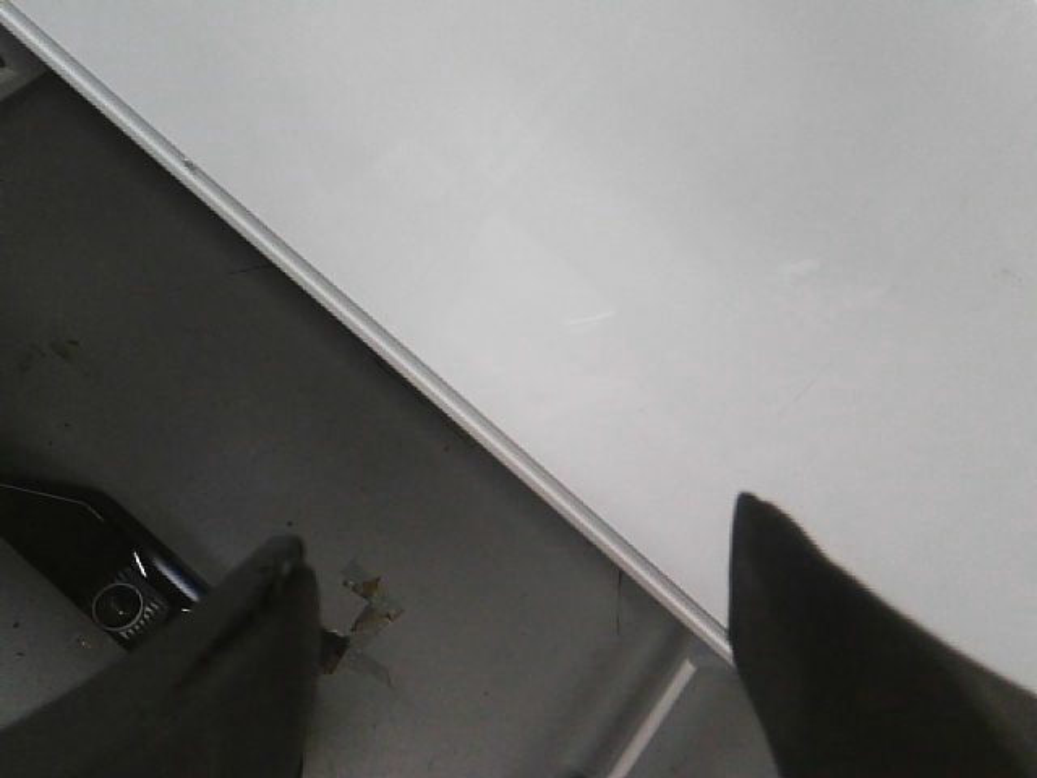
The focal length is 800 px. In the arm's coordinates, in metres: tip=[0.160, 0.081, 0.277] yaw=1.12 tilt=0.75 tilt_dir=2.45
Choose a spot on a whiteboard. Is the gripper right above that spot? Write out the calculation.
Whiteboard: pixel (700, 252)
Going straight down, the gripper lands at: (363, 672)
Gap right in the picture ≈ 0.125 m
Gap up in the picture ≈ 0.171 m
Picture right, in the arm's axes = (cos(yaw), sin(yaw)) = (cos(1.12), sin(1.12)) = (0.436, 0.900)
Picture up, in the arm's axes = (-sin(yaw), cos(yaw)) = (-0.900, 0.436)
Move = gap right × picture right + gap up × picture up = 0.125 × (0.436, 0.900) + 0.171 × (-0.900, 0.436) = (-0.099, 0.187) m
Goal = tip + move = (0.160, 0.081) + (-0.099, 0.187) = (0.061, 0.268) m
Length of the move = √((-0.099)² + 0.187²) = 0.212 m
Lined up (within 0.02 m)? 0.212 ≥ 0.02, so no
